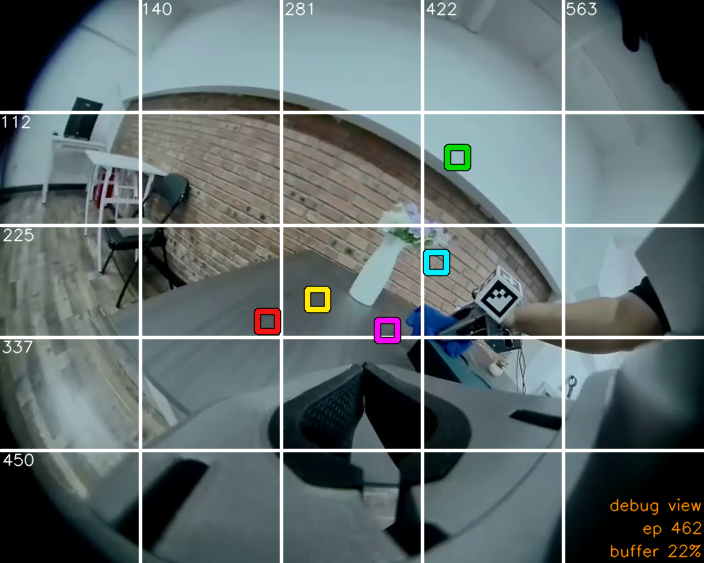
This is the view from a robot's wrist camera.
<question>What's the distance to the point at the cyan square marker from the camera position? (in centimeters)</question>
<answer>roughly 85.2 cm</answer>
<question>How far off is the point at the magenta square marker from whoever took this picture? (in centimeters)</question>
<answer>roughly 45.1 cm</answer>
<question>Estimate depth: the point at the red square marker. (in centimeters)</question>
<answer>roughly 24.5 cm</answer>
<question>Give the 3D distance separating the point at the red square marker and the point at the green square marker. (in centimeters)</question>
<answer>roughly 95.1 cm</answer>
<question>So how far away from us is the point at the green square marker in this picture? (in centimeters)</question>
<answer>roughly 59.4 cm</answer>
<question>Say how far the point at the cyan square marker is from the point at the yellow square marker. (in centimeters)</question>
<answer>roughly 71.2 cm</answer>
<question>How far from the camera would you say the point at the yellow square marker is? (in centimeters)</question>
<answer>roughly 40.2 cm</answer>
